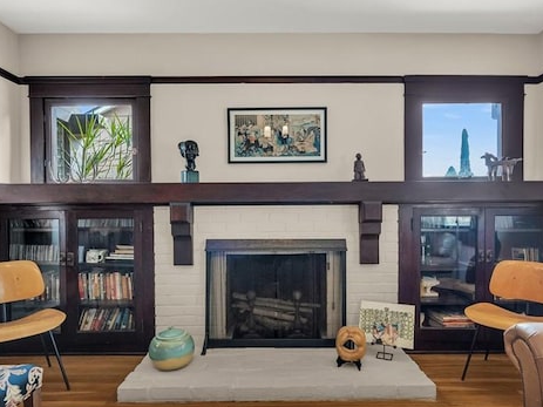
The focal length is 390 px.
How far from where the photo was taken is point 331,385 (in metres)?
2.22

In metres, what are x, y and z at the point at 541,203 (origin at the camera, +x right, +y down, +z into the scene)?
(1.98, 0.00, 2.85)

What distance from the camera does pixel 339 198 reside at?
2.76 m

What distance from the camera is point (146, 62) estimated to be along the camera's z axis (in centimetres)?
326

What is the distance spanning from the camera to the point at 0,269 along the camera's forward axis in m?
2.48

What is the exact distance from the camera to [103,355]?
2.88 meters

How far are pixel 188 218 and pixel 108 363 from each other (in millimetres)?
1176

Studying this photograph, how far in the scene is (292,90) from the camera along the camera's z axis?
128 inches

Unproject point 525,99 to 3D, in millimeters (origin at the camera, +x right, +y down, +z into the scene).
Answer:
(2096, -857, 3231)

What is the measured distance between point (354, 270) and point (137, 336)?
1705 millimetres

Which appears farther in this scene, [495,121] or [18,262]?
[495,121]

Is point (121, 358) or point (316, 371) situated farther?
point (121, 358)

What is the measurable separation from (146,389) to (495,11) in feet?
11.4

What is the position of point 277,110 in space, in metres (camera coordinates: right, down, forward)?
(0.05, -0.76, 3.24)

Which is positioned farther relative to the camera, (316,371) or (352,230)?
(352,230)

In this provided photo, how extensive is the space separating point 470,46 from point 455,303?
2083 millimetres

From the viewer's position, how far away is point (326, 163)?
3.23 meters

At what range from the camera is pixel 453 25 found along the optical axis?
3.09 m

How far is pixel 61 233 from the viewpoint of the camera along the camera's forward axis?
9.54ft

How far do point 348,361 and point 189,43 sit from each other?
8.92ft

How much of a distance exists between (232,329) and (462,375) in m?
1.58
